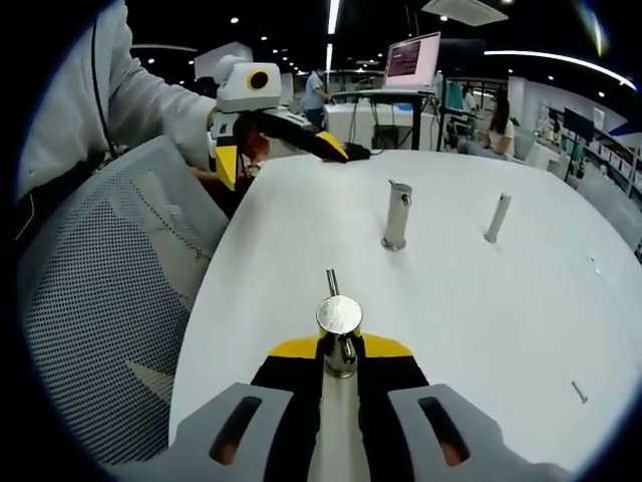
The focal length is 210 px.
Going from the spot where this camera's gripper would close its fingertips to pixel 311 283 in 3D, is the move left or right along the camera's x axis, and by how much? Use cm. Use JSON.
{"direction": "left", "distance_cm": 2.3}

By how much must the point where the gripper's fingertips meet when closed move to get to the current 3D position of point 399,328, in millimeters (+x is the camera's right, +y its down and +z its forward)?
(45, 1, 17)

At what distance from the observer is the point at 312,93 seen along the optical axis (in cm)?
277.1

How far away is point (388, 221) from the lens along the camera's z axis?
0.199 meters

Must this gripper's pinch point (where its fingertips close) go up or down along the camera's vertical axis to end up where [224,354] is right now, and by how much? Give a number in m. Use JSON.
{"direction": "down", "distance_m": 0.022}

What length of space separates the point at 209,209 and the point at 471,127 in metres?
2.987

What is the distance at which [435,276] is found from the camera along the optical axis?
17.9 cm

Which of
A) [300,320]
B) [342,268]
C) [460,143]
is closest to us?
[300,320]

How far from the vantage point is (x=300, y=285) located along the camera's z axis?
0.180m

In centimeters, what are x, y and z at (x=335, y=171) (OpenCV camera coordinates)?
(0.5, -13.8, 39.2)

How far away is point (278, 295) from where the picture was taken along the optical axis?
17.3 cm

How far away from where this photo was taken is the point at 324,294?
0.563ft

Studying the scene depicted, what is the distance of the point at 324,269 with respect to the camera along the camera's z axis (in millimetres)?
194

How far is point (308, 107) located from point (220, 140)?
11.224ft

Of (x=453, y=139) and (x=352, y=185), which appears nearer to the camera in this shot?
(x=352, y=185)

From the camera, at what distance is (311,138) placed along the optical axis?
0.719ft

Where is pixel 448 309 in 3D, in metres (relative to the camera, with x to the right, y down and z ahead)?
(0.095, 0.055, 0.149)

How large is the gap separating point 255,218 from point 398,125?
6.438 feet

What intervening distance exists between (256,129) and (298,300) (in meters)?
0.218

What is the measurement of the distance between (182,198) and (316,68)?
609.2cm

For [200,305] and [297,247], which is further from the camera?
[297,247]

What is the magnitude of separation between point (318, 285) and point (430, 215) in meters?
0.178

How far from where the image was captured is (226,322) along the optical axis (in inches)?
5.91

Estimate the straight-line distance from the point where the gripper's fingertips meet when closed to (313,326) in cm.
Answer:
2.9

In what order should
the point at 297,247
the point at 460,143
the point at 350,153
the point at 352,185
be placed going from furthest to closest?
the point at 460,143
the point at 350,153
the point at 352,185
the point at 297,247

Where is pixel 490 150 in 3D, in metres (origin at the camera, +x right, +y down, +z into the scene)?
(1.506, -0.890, 1.480)

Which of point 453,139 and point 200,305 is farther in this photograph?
point 453,139
